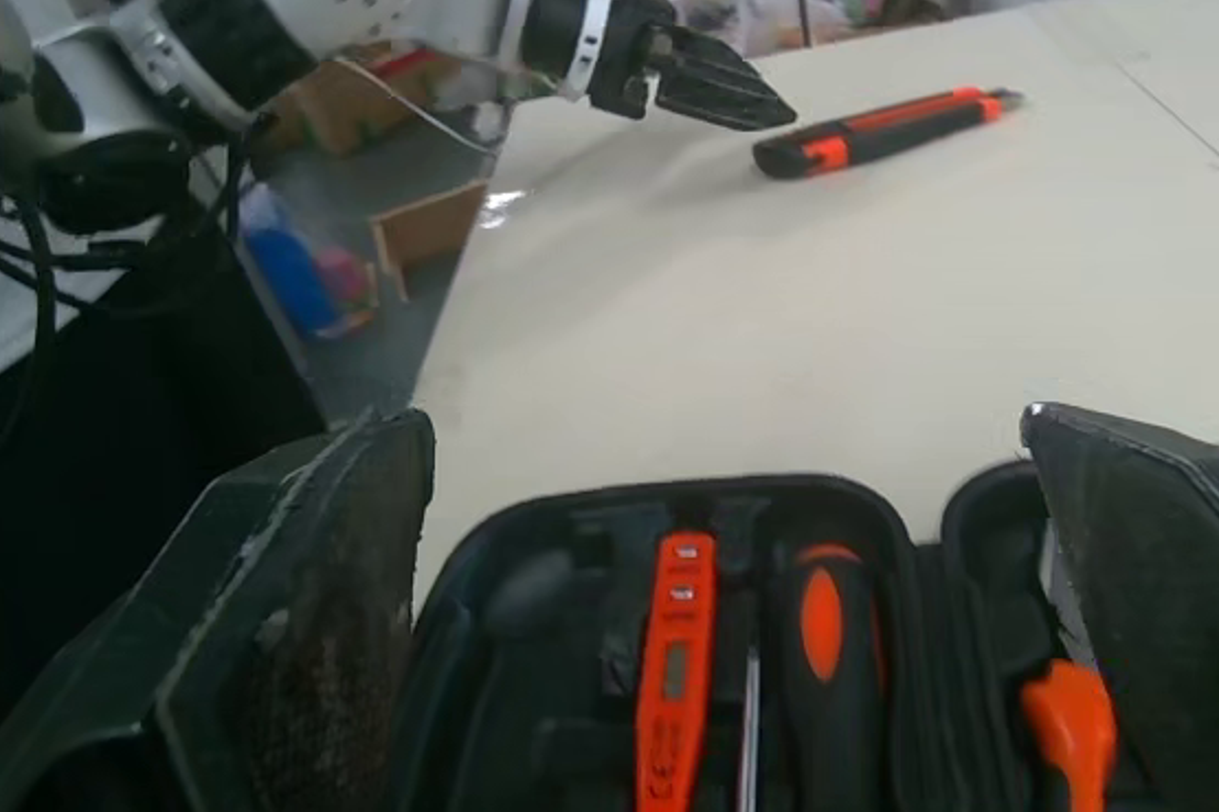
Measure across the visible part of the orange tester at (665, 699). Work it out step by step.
Actual span ≈ 1.9 cm
Edges: (637, 697), (709, 703)
Span in pixels = √((709 − 637)² + (703 − 697)²) = 72 px
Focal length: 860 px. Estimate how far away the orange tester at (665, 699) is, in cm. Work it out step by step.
Distance = focal length × actual span ÷ span in pixels = 860 × 1.9 ÷ 72 = 22.7 cm
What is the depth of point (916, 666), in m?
0.215
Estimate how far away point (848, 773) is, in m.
0.202
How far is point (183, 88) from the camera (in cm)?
37.3
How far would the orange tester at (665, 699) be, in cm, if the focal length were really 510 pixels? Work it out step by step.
Distance = focal length × actual span ÷ span in pixels = 510 × 1.9 ÷ 72 = 13.5 cm
